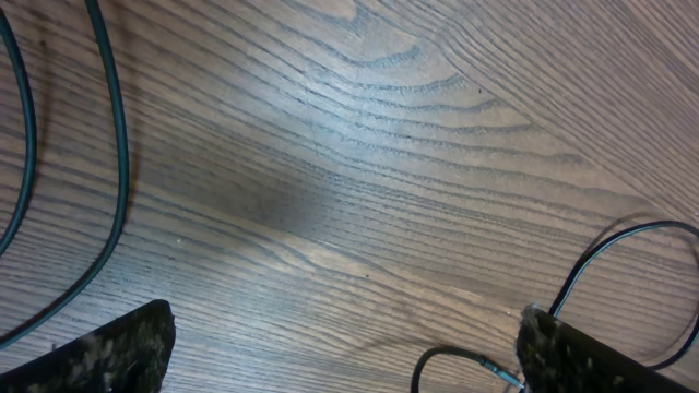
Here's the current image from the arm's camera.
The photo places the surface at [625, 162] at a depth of 0.259 m.
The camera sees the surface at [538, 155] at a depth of 0.234 m.
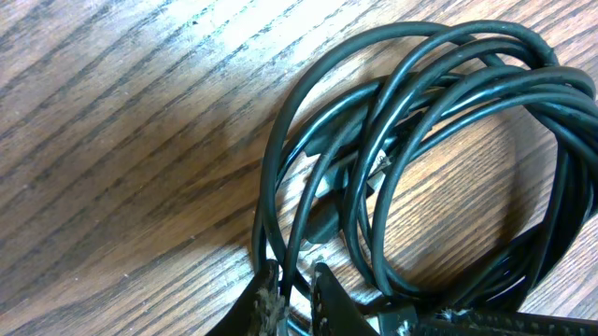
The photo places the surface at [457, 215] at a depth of 0.130 m.
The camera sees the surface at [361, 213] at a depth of 0.107 m.
